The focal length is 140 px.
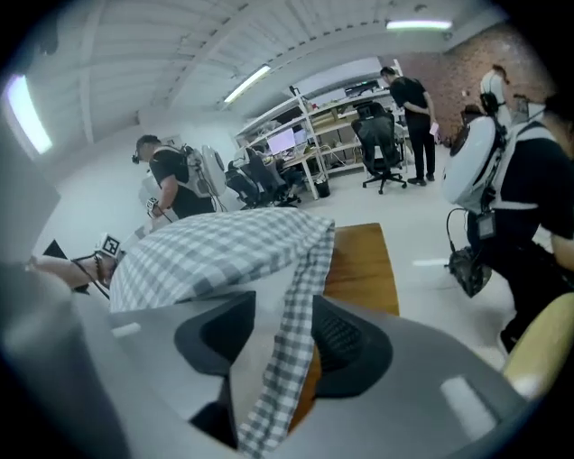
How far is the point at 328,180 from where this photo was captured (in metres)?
2.379

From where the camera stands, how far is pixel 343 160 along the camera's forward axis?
2.703 metres

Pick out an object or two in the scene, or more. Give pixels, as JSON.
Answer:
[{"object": "white backpack", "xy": [472, 164]}]

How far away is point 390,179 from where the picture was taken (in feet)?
5.148

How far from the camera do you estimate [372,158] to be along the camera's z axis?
1.510 meters

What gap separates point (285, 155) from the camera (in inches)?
80.85

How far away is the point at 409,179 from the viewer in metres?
1.504

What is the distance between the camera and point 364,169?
89.10 inches

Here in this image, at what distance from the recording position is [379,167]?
1.532 metres

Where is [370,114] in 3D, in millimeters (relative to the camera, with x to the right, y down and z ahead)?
(1041, -1410, 1209)
